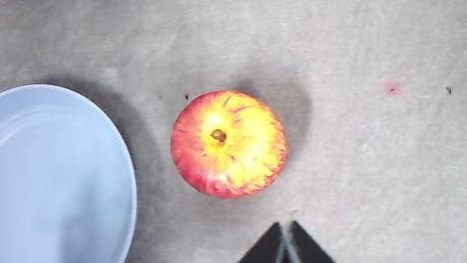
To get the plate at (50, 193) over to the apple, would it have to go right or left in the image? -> Right
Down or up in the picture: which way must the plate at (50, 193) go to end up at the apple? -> Up
